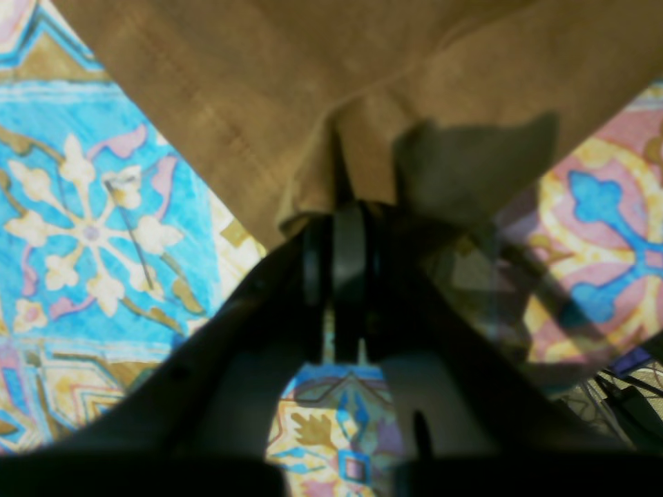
What's the as-the-crow-flies distance from point (x=62, y=89) to point (x=302, y=102)?
(A) 37 millimeters
(B) 174 millimeters
(C) 81 millimeters
Answer: (C) 81 millimeters
What's the as-the-crow-flies distance from point (x=36, y=24) to point (x=16, y=442)?
(A) 100 millimeters
(B) 171 millimeters
Answer: (B) 171 millimeters
What's the as-the-crow-flies distance from point (x=105, y=241) to point (x=331, y=468)?
(A) 122 millimeters
(B) 58 millimeters
(C) 256 millimeters
(D) 28 millimeters
Answer: (A) 122 millimeters
Does point (x=239, y=389) lie farther from the camera than point (x=331, y=468)?
(A) Yes
(B) No
Answer: (B) No
Say which is more distant from the camera: point (x=16, y=442) or point (x=62, y=89).
(A) point (x=62, y=89)
(B) point (x=16, y=442)
Answer: (B) point (x=16, y=442)
Okay, point (x=302, y=102) versus point (x=105, y=241): which one's closer to the camera?
(A) point (x=302, y=102)
(B) point (x=105, y=241)
Answer: (A) point (x=302, y=102)
Looking at this photo, what's the depth of point (x=36, y=24)?
(A) 118 millimeters
(B) 58 millimeters
Answer: (A) 118 millimeters
